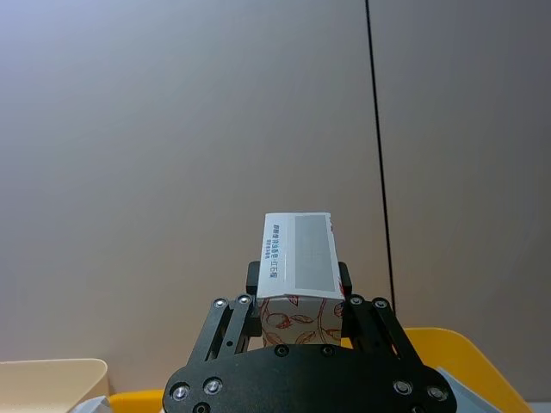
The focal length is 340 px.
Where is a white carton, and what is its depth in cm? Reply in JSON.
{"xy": [299, 294], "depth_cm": 14.0}
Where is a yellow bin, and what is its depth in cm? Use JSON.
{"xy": [441, 348], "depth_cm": 38.6}
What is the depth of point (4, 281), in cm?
49.6
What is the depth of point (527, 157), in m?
0.38
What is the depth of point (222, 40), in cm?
41.5
